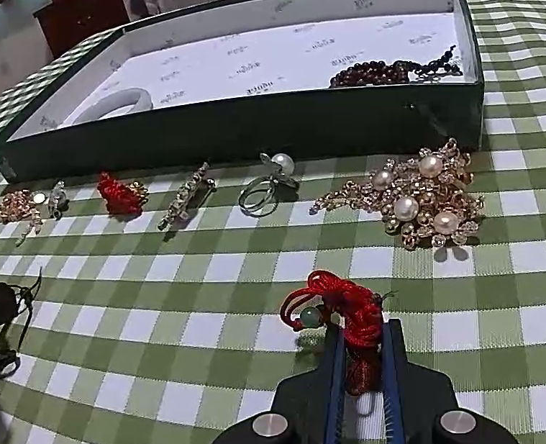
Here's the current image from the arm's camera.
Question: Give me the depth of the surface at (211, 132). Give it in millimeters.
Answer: 215

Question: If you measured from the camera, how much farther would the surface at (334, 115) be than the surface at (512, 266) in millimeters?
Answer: 53

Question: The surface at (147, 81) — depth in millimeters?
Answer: 357

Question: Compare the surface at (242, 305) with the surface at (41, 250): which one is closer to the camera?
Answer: surface at (242, 305)

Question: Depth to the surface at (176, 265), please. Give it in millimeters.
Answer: 184

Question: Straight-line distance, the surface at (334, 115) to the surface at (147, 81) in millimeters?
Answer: 228

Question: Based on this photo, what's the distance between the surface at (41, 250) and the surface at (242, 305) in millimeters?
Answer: 138

